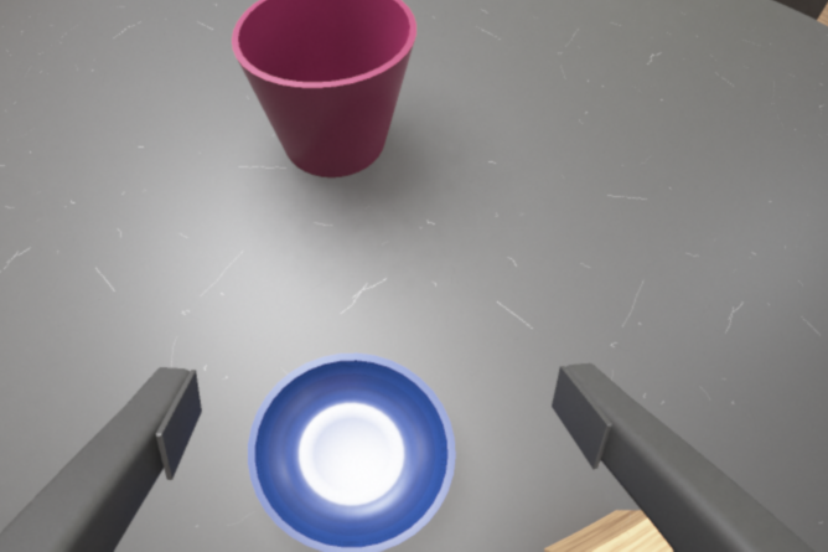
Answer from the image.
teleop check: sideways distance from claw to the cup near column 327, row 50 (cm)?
left: 1.7
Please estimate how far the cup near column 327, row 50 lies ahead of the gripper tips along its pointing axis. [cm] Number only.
18.5
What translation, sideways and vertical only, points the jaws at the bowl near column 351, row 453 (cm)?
left: 0.5; down: 7.4
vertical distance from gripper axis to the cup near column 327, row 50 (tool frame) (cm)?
up: 10.3
